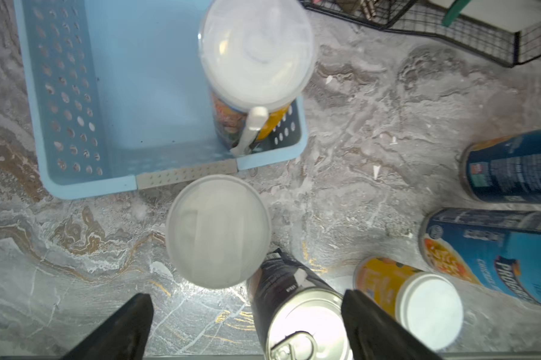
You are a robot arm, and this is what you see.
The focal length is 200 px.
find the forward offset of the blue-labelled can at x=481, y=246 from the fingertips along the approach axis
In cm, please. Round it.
The blue-labelled can at x=481, y=246 is 10 cm ahead.
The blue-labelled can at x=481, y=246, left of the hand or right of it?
Right, I think.
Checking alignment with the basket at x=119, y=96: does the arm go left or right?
Should be left.
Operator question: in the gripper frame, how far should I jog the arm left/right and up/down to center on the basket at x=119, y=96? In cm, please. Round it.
Move 15 cm left and 7 cm up.
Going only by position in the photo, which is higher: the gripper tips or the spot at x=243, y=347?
The gripper tips are higher in the photo.
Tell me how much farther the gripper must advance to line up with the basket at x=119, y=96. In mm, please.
191 mm forward.
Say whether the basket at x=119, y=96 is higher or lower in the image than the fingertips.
The basket at x=119, y=96 is higher in the image.
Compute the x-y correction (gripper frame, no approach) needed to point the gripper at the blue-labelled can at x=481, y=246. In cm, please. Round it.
It's 24 cm right and 6 cm down.
